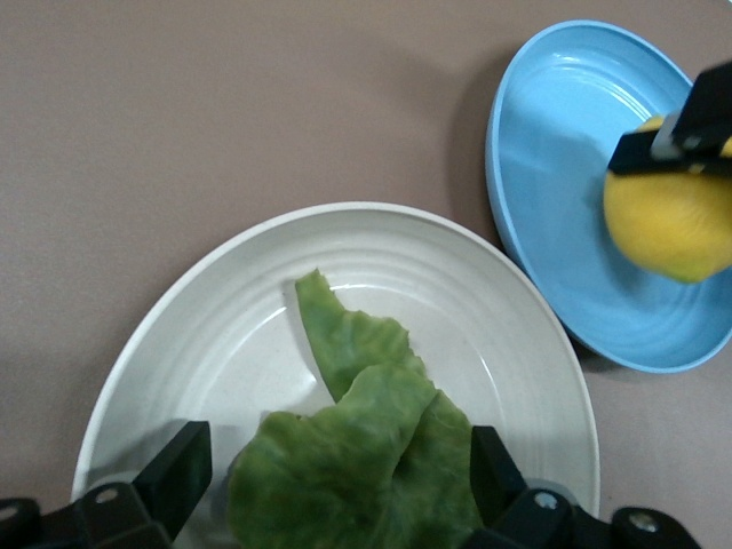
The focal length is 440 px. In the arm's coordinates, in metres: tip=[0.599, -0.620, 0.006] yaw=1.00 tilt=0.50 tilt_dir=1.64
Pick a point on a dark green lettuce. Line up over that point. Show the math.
Dark green lettuce: at (355, 458)
Where the gripper would land: (341, 447)
Offset right in the picture: about 0.001 m
Offset up in the picture: about -0.002 m
Picture right, in the arm's axes = (cos(yaw), sin(yaw)) = (cos(1.00), sin(1.00)) = (0.540, 0.841)
Picture up, in the arm's axes = (-sin(yaw), cos(yaw)) = (-0.841, 0.540)
Move = offset right * picture right + offset up * picture up = 0.001 * (0.540, 0.841) + (-0.002) * (-0.841, 0.540) = (0.002, 0.000) m
New position = tip + move = (0.599, -0.620) + (0.002, 0.000) = (0.601, -0.620) m
Length of the move = sqrt(0.002^2 + 0.000^2) = 0.002 m
Lined up before the move (within 0.02 m)? 0.002 < 0.02, so yes
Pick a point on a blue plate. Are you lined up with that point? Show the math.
Blue plate: at (549, 172)
Where the gripper would land: (341, 447)
Offset right in the picture: about 0.125 m
Offset up in the picture: about 0.133 m
Picture right, in the arm's axes = (cos(yaw), sin(yaw)) = (cos(1.00), sin(1.00)) = (0.540, 0.841)
Picture up, in the arm's axes = (-sin(yaw), cos(yaw)) = (-0.841, 0.540)
Move = offset right * picture right + offset up * picture up = 0.125 * (0.540, 0.841) + 0.133 * (-0.841, 0.540) = (-0.044, 0.177) m
New position = tip + move = (0.599, -0.620) + (-0.044, 0.177) = (0.555, -0.443) m
Length of the move = sqrt((-0.044)^2 + 0.177^2) = 0.182 m
Lined up (within 0.02 m)? 0.182 >= 0.02, so no
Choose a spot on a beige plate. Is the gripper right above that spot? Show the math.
Beige plate: at (216, 332)
Where the gripper would land: (341, 447)
Offset right in the picture: about -0.046 m
Offset up in the picture: about 0.042 m
Picture right, in the arm's axes = (cos(yaw), sin(yaw)) = (cos(1.00), sin(1.00)) = (0.540, 0.841)
Picture up, in the arm's axes = (-sin(yaw), cos(yaw)) = (-0.841, 0.540)
Move = offset right * picture right + offset up * picture up = -0.046 * (0.540, 0.841) + 0.042 * (-0.841, 0.540) = (-0.060, -0.016) m
New position = tip + move = (0.599, -0.620) + (-0.060, -0.016) = (0.539, -0.636) m
Length of the move = sqrt((-0.060)^2 + (-0.016)^2) = 0.062 m
Lined up (within 0.02 m)? 0.062 >= 0.02, so no
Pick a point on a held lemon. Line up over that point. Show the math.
Held lemon: at (669, 229)
Where the gripper would land: (341, 447)
Offset right in the picture: about 0.147 m
Offset up in the picture: about 0.088 m
Picture right, in the arm's axes = (cos(yaw), sin(yaw)) = (cos(1.00), sin(1.00)) = (0.540, 0.841)
Picture up, in the arm's axes = (-sin(yaw), cos(yaw)) = (-0.841, 0.540)
Move = offset right * picture right + offset up * picture up = 0.147 * (0.540, 0.841) + 0.088 * (-0.841, 0.540) = (0.005, 0.171) m
New position = tip + move = (0.599, -0.620) + (0.005, 0.171) = (0.604, -0.449) m
Length of the move = sqrt(0.005^2 + 0.171^2) = 0.171 m
Lined up before the move (within 0.02 m)? 0.171 >= 0.02, so no
